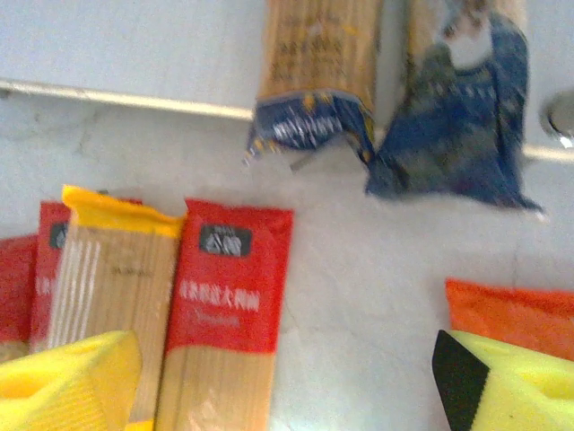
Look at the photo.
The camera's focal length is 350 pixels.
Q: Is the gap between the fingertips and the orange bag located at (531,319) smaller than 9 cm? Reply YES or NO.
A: NO
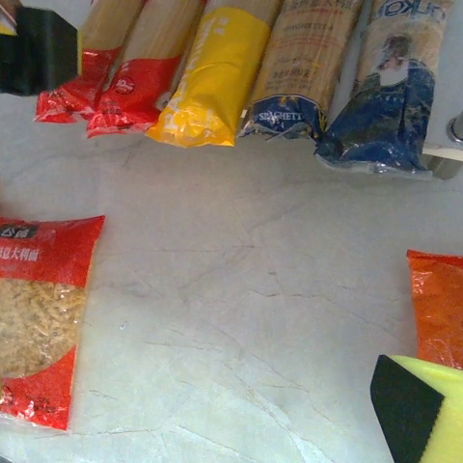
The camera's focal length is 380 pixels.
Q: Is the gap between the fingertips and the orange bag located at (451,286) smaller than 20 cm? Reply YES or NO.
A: NO
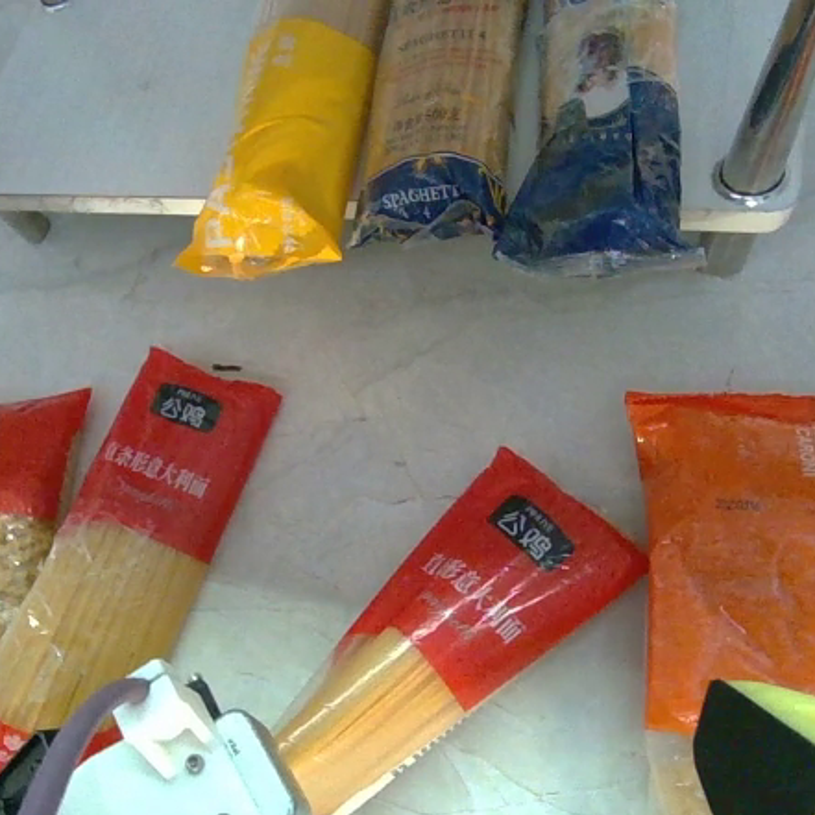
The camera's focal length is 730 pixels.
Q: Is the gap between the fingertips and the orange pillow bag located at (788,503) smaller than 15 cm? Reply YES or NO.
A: NO
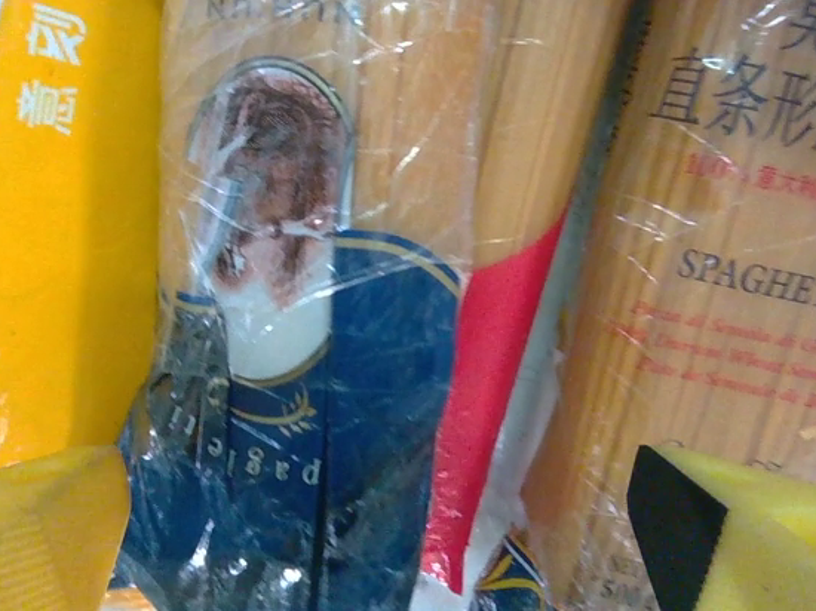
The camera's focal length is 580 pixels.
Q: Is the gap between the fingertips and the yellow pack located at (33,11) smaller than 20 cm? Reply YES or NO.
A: YES
